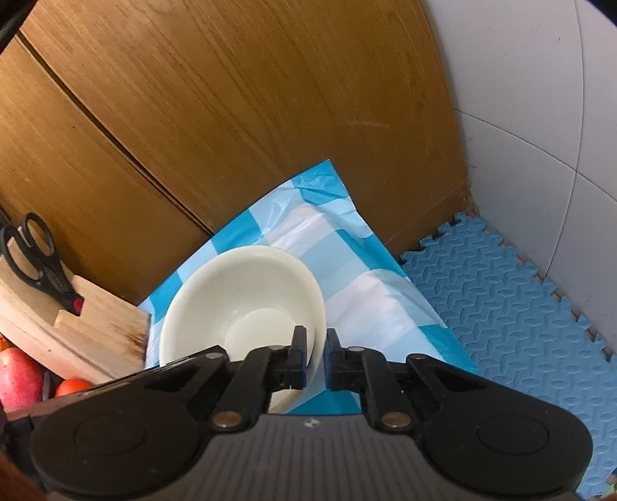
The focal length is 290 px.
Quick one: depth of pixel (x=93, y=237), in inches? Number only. 9.9
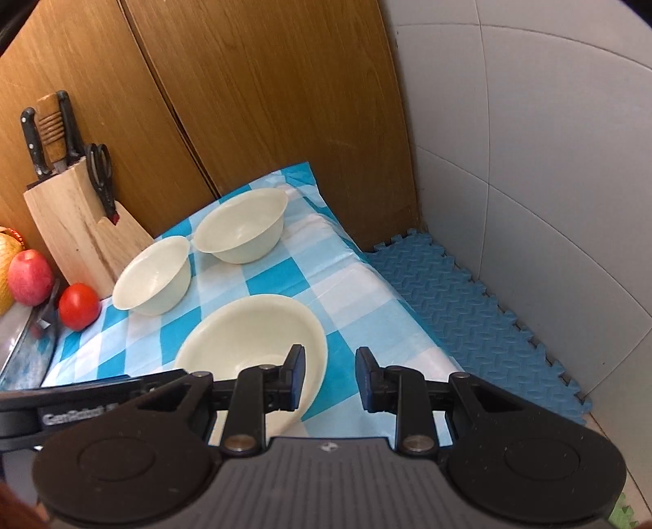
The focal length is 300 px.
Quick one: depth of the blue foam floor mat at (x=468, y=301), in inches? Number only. 21.8
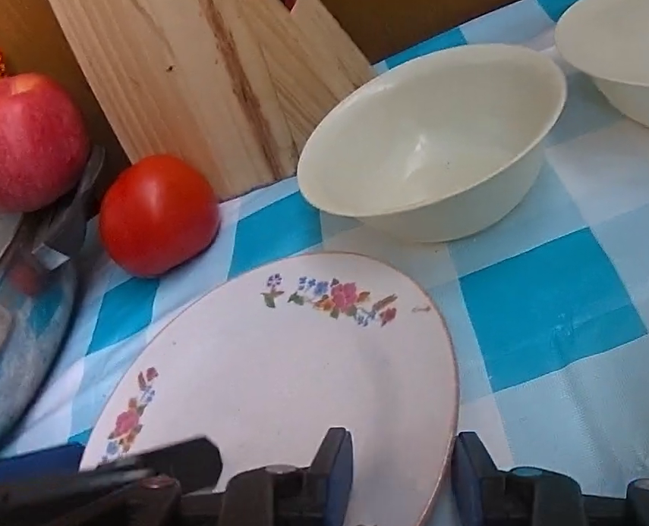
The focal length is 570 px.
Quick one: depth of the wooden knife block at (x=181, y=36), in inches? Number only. 10.9
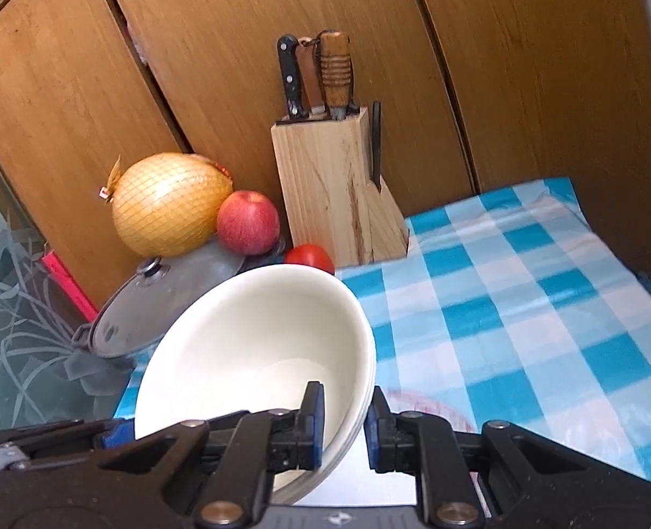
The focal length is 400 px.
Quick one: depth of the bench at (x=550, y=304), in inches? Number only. 14.2
